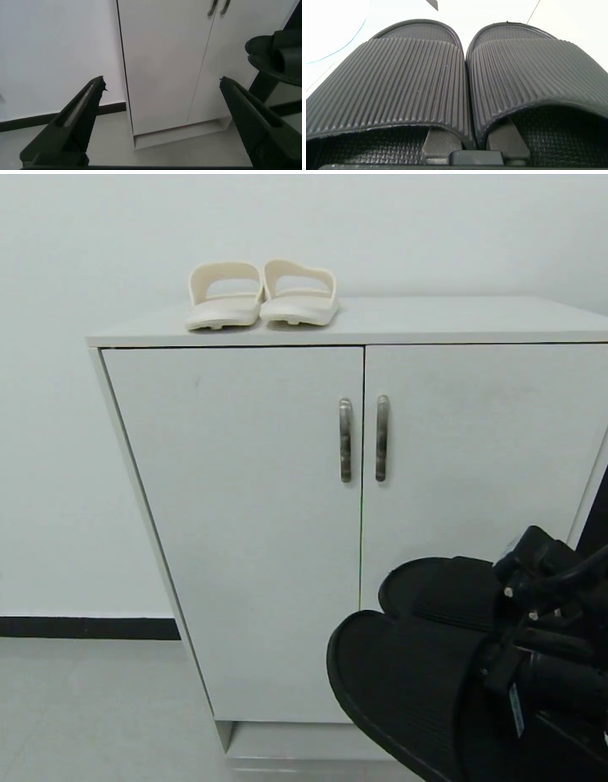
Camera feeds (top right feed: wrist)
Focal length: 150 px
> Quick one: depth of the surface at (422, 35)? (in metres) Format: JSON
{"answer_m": 0.158}
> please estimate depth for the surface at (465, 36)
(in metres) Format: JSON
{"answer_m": 0.287}
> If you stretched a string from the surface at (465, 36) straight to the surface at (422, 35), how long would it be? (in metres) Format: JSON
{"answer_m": 0.144}
